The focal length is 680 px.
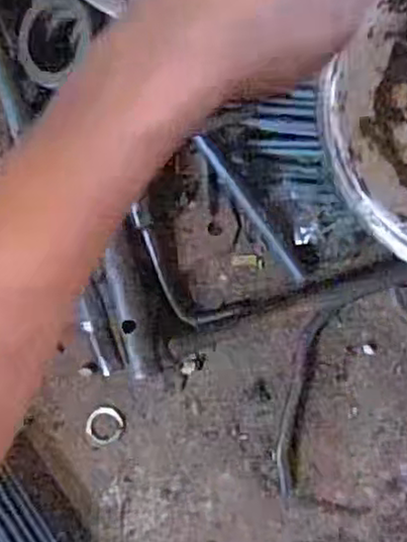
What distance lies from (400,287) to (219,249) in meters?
0.141

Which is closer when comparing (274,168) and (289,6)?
(289,6)

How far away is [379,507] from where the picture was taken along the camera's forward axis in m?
0.499

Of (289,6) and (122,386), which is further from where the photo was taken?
(122,386)

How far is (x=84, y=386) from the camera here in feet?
1.780

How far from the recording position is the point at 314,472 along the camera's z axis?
50.9 cm

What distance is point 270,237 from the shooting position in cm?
50.6

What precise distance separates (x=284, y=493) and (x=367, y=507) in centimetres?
6.2

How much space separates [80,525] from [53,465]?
0.051m

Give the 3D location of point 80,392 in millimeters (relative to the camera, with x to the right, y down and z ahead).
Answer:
(-97, 96, 543)

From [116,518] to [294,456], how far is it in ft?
0.483

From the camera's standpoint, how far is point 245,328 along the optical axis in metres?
0.522

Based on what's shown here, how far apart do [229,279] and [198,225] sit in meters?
0.048

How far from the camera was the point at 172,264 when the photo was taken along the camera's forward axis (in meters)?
0.536

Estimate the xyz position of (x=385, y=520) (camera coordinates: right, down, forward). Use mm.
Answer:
(134, 184, 498)

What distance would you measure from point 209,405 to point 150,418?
0.047m

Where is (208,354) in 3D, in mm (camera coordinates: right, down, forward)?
(4, 65, 527)

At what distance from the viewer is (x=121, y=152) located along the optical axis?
0.234 m

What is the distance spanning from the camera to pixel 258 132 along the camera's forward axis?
52.1 cm

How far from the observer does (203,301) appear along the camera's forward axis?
536mm
